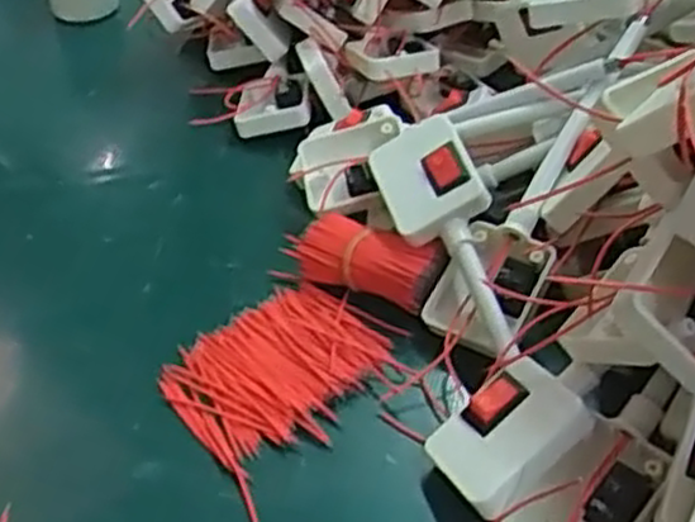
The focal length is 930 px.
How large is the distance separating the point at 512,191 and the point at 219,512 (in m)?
0.185

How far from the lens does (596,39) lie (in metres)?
0.412

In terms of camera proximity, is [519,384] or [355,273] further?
[355,273]

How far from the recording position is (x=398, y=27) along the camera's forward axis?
0.481 m

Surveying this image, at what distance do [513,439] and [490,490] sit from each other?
19 millimetres

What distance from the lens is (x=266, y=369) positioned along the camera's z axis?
34.4 centimetres

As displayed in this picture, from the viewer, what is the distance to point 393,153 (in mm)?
379

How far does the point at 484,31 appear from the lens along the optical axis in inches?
19.51

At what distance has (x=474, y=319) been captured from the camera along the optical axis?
0.344m

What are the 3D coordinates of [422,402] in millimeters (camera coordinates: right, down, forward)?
(27, 52, 341)

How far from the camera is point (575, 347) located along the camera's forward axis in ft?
0.955

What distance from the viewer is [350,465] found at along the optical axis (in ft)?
1.032

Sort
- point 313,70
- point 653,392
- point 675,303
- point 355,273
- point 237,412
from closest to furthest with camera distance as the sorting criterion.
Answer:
1. point 675,303
2. point 653,392
3. point 237,412
4. point 355,273
5. point 313,70

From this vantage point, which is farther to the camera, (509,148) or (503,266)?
(509,148)

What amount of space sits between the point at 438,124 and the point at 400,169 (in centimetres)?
2.3

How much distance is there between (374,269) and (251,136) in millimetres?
141

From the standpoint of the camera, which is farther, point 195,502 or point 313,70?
point 313,70

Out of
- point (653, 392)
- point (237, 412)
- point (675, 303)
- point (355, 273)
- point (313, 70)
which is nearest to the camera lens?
point (675, 303)

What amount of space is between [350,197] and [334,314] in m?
0.056

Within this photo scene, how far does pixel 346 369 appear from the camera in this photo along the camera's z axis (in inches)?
13.43

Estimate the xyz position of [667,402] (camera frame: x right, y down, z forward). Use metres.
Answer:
(0.099, 0.044, 0.285)

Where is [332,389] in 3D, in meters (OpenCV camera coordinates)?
(-0.005, 0.046, 0.336)
